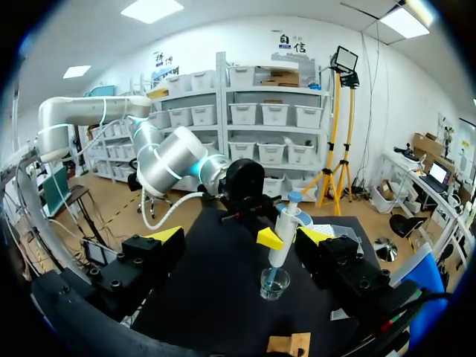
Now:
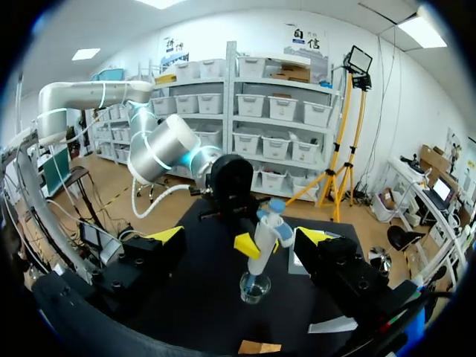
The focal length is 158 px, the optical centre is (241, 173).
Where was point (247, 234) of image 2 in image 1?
[268, 228]
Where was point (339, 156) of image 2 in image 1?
[334, 155]
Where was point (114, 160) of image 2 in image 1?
[112, 178]
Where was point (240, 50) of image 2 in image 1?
[229, 60]
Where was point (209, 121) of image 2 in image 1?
[204, 133]
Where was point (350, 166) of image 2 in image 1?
[346, 163]
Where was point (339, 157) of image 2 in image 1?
[334, 155]
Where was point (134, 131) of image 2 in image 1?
[140, 145]
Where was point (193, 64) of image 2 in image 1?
[184, 77]
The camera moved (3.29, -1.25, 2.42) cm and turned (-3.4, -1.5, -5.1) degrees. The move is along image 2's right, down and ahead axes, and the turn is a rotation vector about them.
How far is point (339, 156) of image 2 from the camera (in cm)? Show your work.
Same point in image 1: (334, 155)
Lens distortion: too large to triangulate
Depth by eye ~ 185.5 cm
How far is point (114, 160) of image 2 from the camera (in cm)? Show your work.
Same point in image 1: (112, 178)
Lens distortion: too large to triangulate
Depth by eye ~ 253.8 cm
